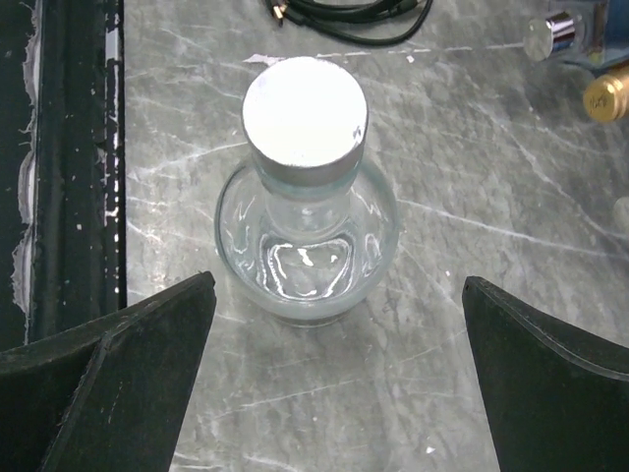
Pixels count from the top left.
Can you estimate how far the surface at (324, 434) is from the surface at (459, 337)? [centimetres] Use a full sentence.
The actual distance between the surface at (459, 337) and the surface at (324, 434) is close to 12.6 cm.
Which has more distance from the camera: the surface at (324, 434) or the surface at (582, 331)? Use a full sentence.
Of the pair the surface at (582, 331) and the surface at (324, 434), the one farther out is the surface at (324, 434).
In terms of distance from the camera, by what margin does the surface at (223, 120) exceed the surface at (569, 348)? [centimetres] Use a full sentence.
The range offset of the surface at (223, 120) beyond the surface at (569, 348) is 29.2 cm.
